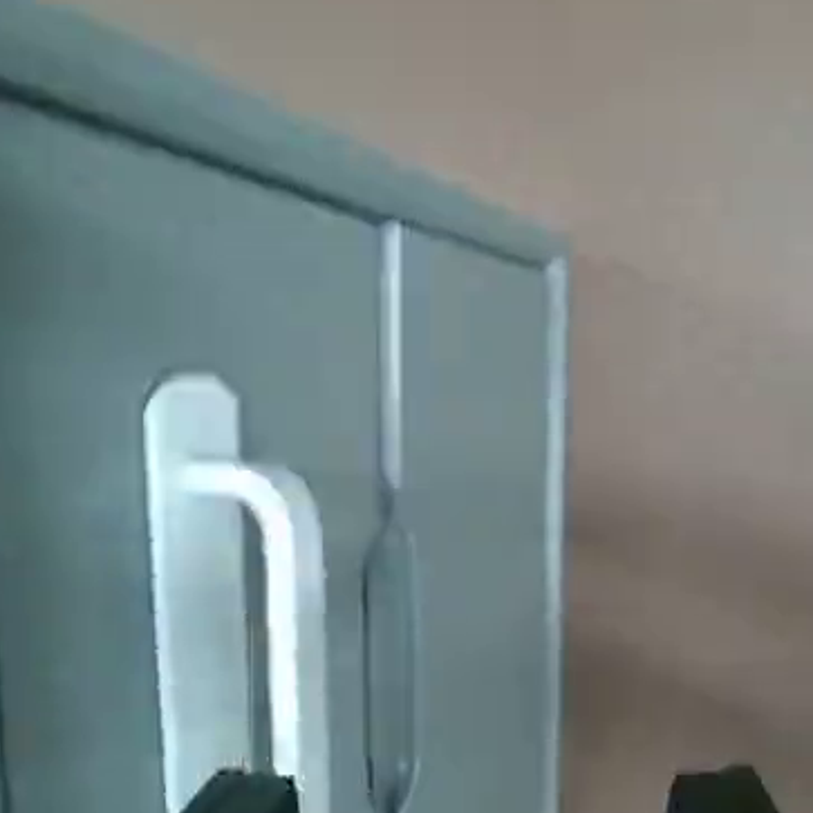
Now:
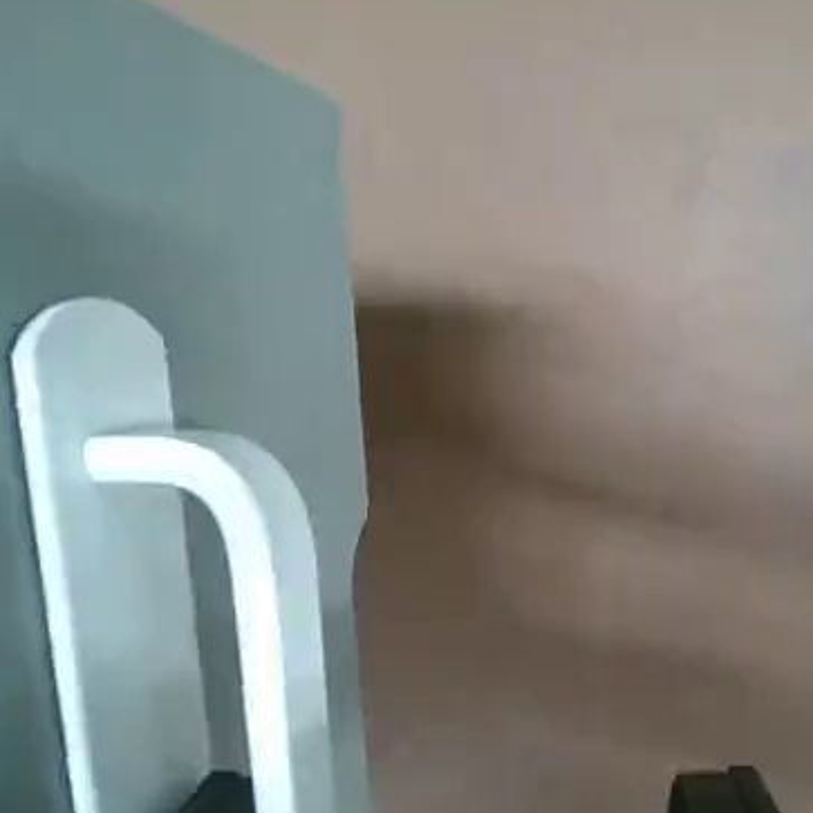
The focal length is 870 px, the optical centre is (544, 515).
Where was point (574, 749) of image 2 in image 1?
out of view
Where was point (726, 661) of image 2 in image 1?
out of view
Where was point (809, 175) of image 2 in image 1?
out of view
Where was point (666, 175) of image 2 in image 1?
out of view
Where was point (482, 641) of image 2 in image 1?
out of view
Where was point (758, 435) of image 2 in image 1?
out of view
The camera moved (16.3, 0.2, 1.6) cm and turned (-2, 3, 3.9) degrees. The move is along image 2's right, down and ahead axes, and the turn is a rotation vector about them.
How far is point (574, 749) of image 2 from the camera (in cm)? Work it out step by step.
Same point in image 1: out of view, so can't triangulate
Depth ≈ 40.1 cm
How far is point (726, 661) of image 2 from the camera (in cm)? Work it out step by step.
Same point in image 1: out of view, so can't triangulate
Depth ≈ 37.2 cm
